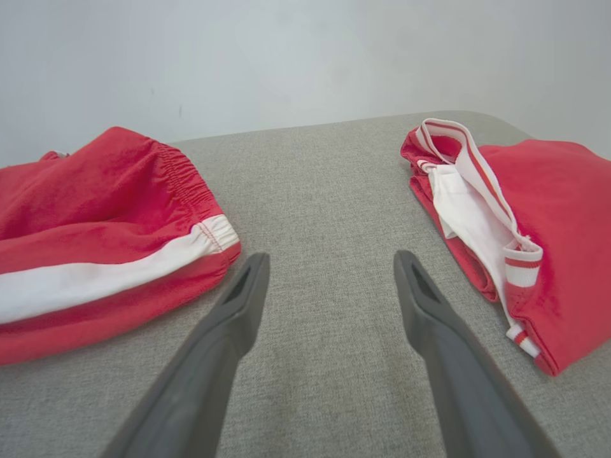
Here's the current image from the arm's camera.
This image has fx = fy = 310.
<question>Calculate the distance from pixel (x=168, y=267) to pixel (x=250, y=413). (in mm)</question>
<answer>My estimate is 82 millimeters.</answer>
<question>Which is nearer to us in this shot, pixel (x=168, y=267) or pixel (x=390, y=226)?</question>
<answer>It's pixel (x=168, y=267).</answer>
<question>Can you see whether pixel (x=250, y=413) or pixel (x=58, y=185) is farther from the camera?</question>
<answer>Pixel (x=58, y=185), I'd say.</answer>
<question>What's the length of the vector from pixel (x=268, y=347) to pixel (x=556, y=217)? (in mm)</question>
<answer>Looks like 184 millimeters.</answer>
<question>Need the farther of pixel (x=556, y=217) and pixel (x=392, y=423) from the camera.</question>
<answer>The farther one is pixel (x=556, y=217).</answer>
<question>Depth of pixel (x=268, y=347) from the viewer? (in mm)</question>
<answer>The camera is 157 millimeters from pixel (x=268, y=347).</answer>
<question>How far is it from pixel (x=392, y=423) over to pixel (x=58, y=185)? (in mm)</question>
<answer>They're about 207 millimeters apart.</answer>
